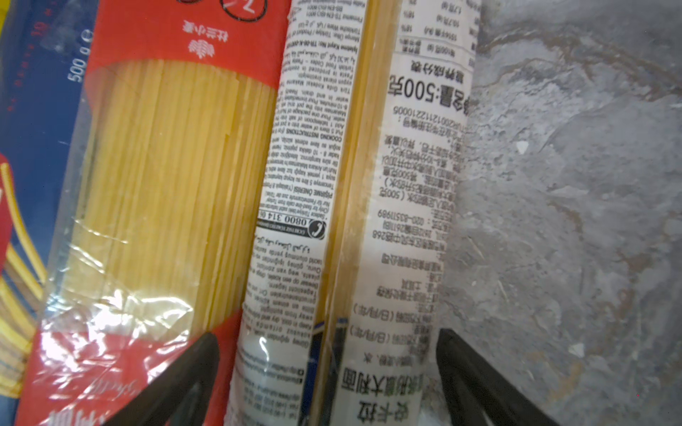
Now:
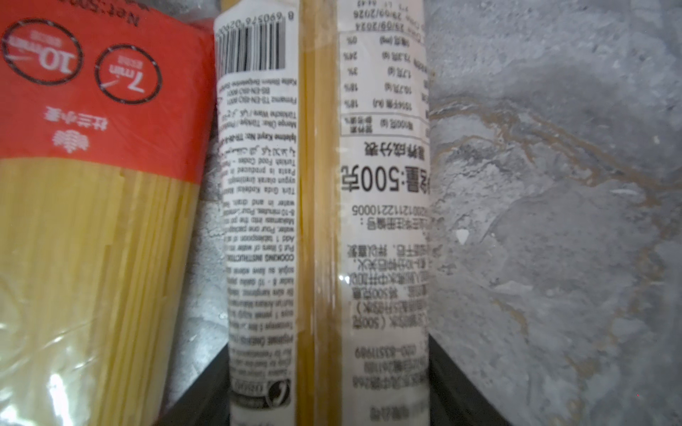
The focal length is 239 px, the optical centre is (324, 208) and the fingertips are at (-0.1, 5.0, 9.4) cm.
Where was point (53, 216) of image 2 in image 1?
[187, 107]
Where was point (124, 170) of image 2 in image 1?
[239, 75]
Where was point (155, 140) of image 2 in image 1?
[262, 53]
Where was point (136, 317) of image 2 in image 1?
[245, 199]
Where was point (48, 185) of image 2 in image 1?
[185, 83]
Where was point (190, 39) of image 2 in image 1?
out of view
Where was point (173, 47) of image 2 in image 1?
out of view
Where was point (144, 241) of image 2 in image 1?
[252, 134]
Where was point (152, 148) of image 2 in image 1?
[260, 60]
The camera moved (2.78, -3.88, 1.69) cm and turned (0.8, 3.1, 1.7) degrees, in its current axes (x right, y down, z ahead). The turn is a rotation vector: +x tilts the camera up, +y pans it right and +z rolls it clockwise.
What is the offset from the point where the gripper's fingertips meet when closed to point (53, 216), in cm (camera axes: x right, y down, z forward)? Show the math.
Same point in image 1: (187, 107)
Lens distortion: small
Without the rotation = (187, 107) rotated by (-0.8, -3.1, -1.7) degrees = (167, 112)
Disparity in x = 167 - 53 = 114 px
Pixels from centre = 167 - 324 = -157 px
Depth = (focal length * move right - pixels from centre * move ahead) / disparity = (239 * 2.78 - (-157) * 1.69) / 114 = (664.42 - (-265.33)) / 114 = 929.75 / 114 = 8.2 cm
Right of the camera = (x - centre x) * depth / focal length = (53 - 324) * 8.2 / 239 = -9.3 cm
Down from the camera = (y - centre y) * depth / focal length = (216 - 208) * 8.2 / 239 = 0.3 cm
Offset = (right, down, depth) - fingertips = (-9.3, 0.3, 8.2) - (-0.1, 5.0, 9.4) = (-9.2, -4.7, -1.2) cm
Between the fingers? no
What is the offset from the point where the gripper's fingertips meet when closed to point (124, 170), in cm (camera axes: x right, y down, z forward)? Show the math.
Same point in image 1: (239, 75)
Lens distortion: small
Without the rotation = (239, 75) rotated by (-0.8, -3.1, -1.7) degrees = (221, 79)
Disparity in x = 221 - 124 = 97 px
Pixels from centre = 221 - 324 = -103 px
Depth = (focal length * move right - pixels from centre * move ahead) / disparity = (239 * 2.78 - (-103) * 1.69) / 97 = (664.42 - (-174.07)) / 97 = 838.49 / 97 = 8.6 cm
Right of the camera = (x - centre x) * depth / focal length = (124 - 324) * 8.6 / 239 = -7.2 cm
Down from the camera = (y - centre y) * depth / focal length = (170 - 208) * 8.6 / 239 = -1.4 cm
Offset = (right, down, depth) - fingertips = (-7.2, -1.4, 8.6) - (-0.1, 5.0, 9.4) = (-7.1, -6.4, -0.8) cm
Between the fingers? no
